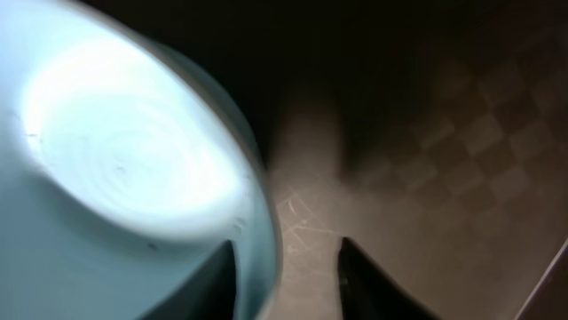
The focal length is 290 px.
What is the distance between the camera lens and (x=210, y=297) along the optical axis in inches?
2.50

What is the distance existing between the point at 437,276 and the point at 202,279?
0.112m

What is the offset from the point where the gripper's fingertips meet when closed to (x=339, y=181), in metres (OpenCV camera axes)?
(0.023, -0.026, 0.021)

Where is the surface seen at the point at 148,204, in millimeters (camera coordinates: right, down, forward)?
(-52, 18, 113)

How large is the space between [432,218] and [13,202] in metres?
0.165

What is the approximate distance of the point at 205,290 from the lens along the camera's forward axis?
0.204ft

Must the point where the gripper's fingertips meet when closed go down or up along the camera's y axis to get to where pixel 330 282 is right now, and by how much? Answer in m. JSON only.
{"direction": "down", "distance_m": 0.024}

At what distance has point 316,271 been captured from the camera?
0.135 metres

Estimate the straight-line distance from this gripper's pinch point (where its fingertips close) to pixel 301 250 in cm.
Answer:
3.8

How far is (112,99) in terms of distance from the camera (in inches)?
3.86

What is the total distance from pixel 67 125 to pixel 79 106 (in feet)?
0.033

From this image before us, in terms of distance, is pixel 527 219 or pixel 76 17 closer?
pixel 76 17

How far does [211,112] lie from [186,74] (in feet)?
0.049

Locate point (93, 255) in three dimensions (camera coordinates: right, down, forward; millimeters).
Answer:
(-76, 39, 115)

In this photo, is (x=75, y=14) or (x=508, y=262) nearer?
(x=75, y=14)

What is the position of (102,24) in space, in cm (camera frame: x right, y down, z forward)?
(-5.9, -4.4, 9.3)

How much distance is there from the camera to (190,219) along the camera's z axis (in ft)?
0.372

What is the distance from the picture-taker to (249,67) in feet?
0.331

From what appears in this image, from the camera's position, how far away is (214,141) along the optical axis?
0.101m

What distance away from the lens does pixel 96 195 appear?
0.373ft

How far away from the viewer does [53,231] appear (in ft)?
0.367

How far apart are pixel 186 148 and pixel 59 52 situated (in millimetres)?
52

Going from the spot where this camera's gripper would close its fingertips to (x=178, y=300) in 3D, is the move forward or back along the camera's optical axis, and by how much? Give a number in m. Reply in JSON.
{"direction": "back", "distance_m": 0.036}

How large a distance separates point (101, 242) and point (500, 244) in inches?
6.55
